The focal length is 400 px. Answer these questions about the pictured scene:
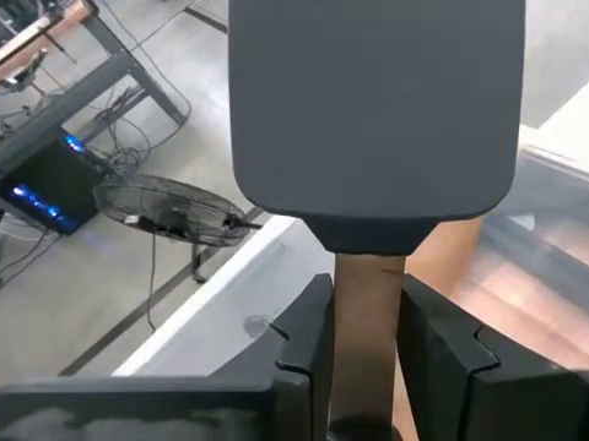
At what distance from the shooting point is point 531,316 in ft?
0.843

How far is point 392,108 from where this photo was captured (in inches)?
3.19

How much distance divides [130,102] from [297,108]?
3.080 metres

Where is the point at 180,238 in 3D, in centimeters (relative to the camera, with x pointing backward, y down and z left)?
(-157.4, 6.8, 43.1)

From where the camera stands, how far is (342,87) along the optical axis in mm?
82

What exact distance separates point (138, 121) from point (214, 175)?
1.065m

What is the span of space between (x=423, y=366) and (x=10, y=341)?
9.090ft

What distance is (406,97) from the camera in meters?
0.080

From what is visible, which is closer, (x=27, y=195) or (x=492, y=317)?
(x=492, y=317)

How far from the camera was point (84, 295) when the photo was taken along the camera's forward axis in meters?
2.210

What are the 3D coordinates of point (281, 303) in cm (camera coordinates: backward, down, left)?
(-24.8, 5.1, 0.7)

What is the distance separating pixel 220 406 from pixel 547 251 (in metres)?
0.299

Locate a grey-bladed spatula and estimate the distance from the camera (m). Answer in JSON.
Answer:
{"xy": [377, 110], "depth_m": 0.082}

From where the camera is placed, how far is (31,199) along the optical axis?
2.509 metres

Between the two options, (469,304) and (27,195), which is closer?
(469,304)

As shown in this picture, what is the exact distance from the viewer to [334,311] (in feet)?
0.296

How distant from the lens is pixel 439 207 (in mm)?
82
